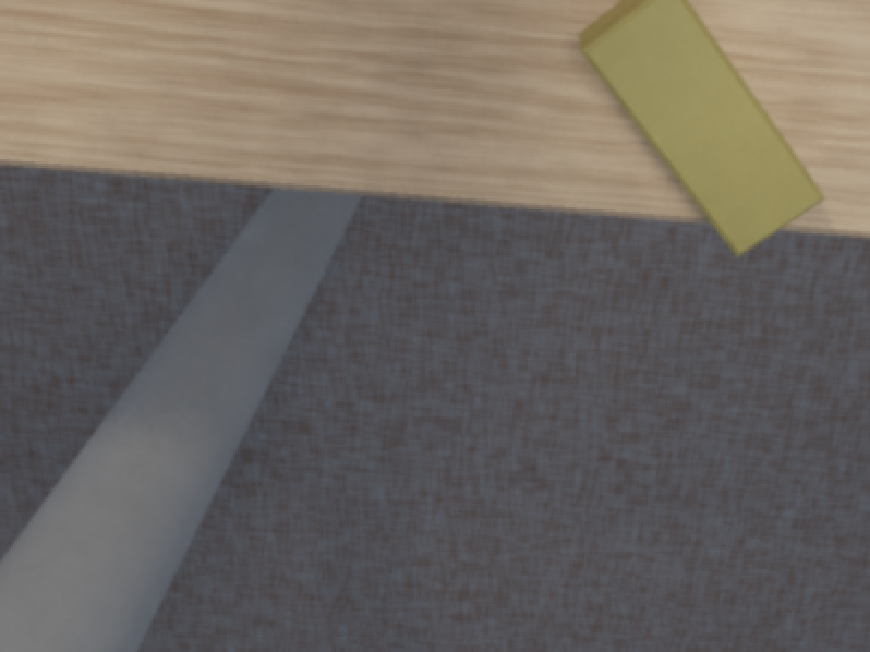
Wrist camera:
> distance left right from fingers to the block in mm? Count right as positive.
39
